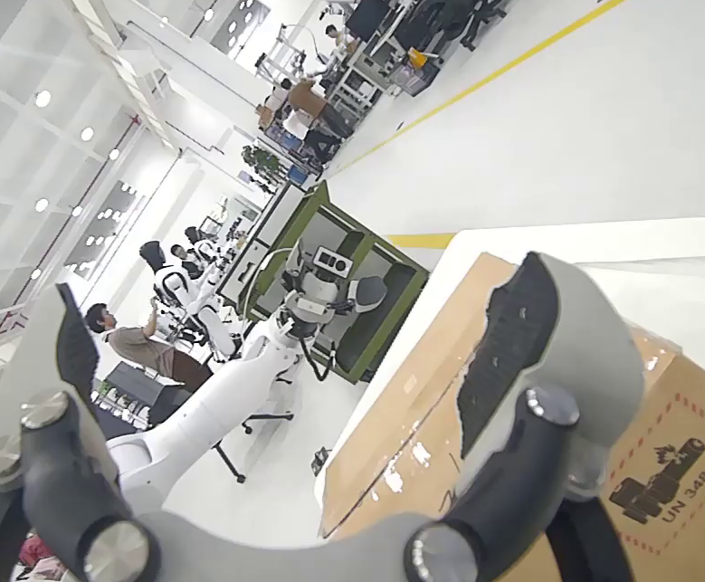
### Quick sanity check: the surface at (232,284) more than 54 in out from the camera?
yes

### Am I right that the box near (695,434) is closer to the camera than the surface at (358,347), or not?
yes

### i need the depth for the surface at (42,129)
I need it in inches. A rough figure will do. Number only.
202

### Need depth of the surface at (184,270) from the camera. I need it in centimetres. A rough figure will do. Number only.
335

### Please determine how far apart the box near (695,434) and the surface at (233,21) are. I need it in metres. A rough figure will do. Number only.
8.16

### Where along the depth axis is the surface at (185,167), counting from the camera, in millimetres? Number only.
6647

